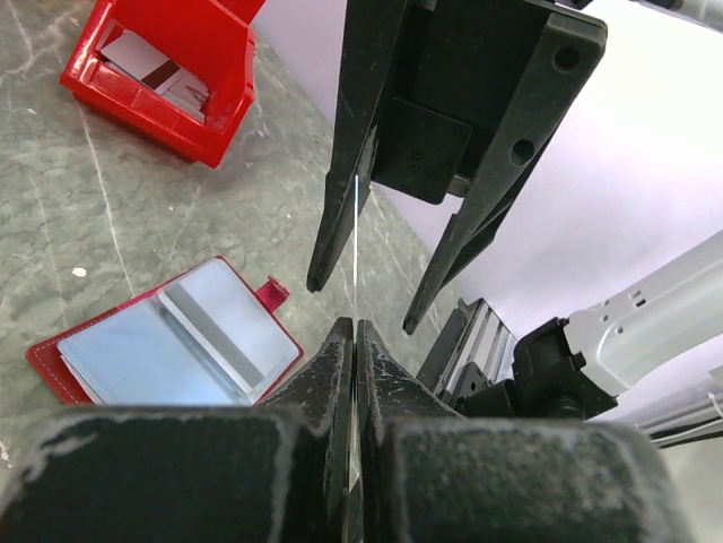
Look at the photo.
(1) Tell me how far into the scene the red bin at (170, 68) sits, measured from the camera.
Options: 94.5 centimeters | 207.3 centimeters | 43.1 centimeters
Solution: 43.1 centimeters
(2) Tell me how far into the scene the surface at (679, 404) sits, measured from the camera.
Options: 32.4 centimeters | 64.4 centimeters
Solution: 64.4 centimeters
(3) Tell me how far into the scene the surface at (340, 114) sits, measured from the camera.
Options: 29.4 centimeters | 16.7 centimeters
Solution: 16.7 centimeters
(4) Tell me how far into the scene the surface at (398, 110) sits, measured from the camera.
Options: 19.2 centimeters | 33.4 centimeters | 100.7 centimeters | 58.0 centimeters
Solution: 19.2 centimeters
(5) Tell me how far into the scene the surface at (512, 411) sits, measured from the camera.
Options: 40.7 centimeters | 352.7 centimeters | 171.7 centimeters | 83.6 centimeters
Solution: 40.7 centimeters
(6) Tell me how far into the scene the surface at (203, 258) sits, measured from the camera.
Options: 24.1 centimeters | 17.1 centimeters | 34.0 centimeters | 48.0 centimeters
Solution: 34.0 centimeters
